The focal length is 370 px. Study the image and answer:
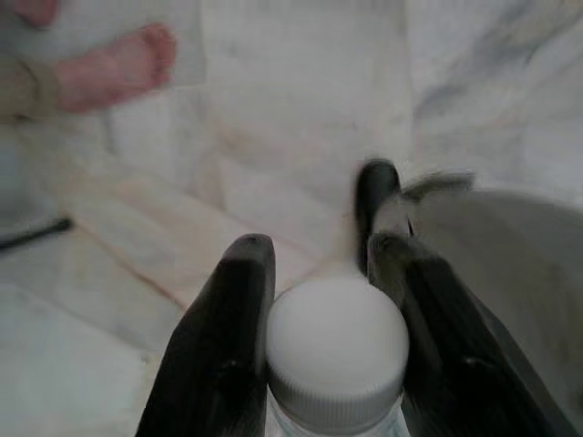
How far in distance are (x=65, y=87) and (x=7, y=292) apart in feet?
1.730

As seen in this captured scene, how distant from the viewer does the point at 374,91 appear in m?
0.590

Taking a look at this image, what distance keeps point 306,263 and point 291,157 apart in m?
0.184

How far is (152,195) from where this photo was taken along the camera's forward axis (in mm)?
672

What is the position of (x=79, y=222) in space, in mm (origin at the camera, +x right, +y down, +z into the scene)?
(-436, 12, 744)

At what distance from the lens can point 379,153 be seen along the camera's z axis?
1.977 feet

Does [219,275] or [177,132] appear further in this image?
[177,132]

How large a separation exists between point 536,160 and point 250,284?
645mm

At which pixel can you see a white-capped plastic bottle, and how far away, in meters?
(335,350), 0.068 meters

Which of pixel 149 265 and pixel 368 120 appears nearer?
pixel 368 120

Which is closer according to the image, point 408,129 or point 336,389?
point 336,389

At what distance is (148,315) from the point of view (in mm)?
713

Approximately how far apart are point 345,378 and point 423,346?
0.048ft

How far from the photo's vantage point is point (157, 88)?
0.639m

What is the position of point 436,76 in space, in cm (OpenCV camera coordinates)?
(22.2, -22.1, 57.7)

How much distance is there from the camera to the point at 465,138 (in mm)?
584

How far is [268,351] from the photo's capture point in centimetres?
7.0

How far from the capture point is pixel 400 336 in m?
0.070
